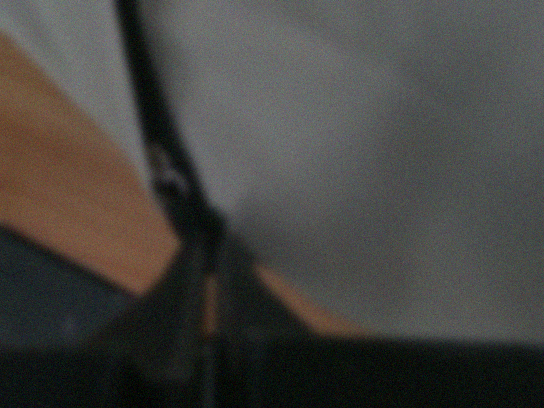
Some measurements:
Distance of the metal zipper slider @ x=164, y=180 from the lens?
About 17.7 cm.
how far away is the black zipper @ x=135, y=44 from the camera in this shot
About 16.9 cm.
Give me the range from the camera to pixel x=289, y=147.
About 17.8 cm.
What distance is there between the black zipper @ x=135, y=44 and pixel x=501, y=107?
About 10.7 cm.
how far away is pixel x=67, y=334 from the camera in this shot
About 23.8 cm.
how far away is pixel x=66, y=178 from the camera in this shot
About 21.4 cm.
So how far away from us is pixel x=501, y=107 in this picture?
About 16.0 cm.
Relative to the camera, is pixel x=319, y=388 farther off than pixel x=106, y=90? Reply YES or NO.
NO.
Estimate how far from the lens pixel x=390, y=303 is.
About 19.5 cm.
